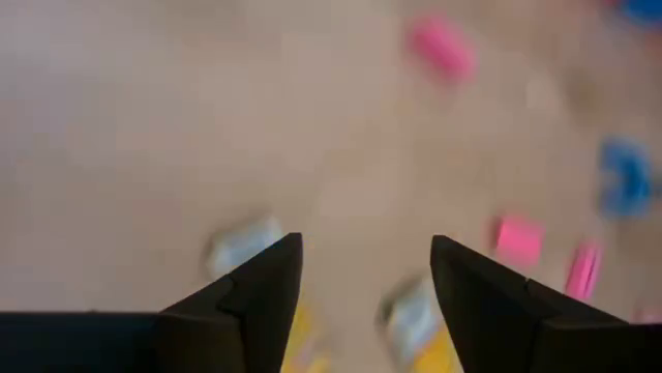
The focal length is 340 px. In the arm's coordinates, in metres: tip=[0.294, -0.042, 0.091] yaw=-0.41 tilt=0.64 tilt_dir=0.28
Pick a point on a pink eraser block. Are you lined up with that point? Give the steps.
Pink eraser block: at (440, 46)
Spot straight below the gripper: (267, 229)
Offset right in the picture ~ 0.123 m
Offset up in the picture ~ 0.130 m
Picture right, in the arm's axes = (cos(yaw), sin(yaw)) = (cos(-0.41), sin(-0.41)) = (0.917, -0.399)
Picture up, in the arm's axes = (-sin(yaw), cos(yaw)) = (0.399, 0.917)
Move = offset right * picture right + offset up * picture up = 0.123 * (0.917, -0.399) + 0.130 * (0.399, 0.917) = (0.165, 0.070) m
Target = tip + move = (0.294, -0.042) + (0.165, 0.070) = (0.459, 0.028) m
Length of the move = sqrt(0.165**2 + 0.070**2) = 0.179 m
Lined up (within 0.02 m)? 0.179 >= 0.02, so no
